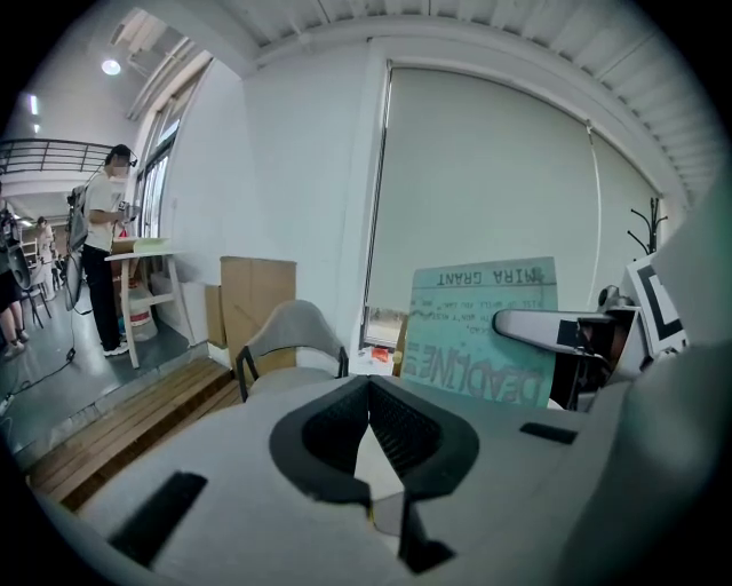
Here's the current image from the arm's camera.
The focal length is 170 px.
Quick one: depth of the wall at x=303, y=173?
797 millimeters

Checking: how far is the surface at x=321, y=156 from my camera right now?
760 millimeters

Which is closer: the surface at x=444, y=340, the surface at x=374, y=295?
the surface at x=444, y=340

